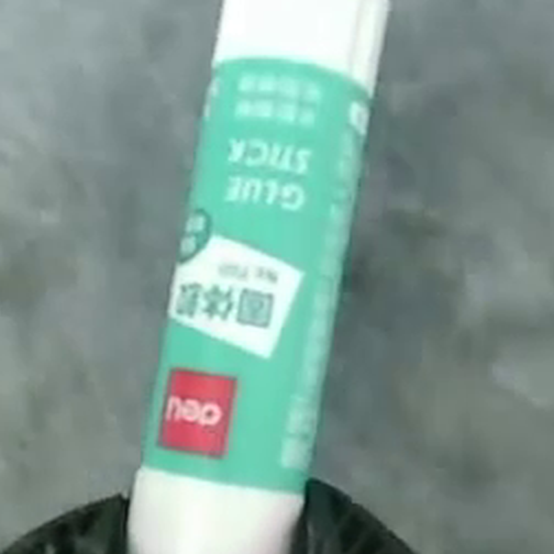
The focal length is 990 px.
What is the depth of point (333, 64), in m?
0.120
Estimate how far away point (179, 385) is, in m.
0.121
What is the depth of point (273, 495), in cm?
12.1
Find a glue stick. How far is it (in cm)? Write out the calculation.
Location: (253, 295)
Edges: (168, 304), (331, 332)
Apparent size = √((331 − 168)² + (332 − 304)²) = 165 px
Physical size ≈ 2.1 cm
Depth = focal length × physical size ÷ apparent size = 990 × 2.1 ÷ 165 = 12.6 cm
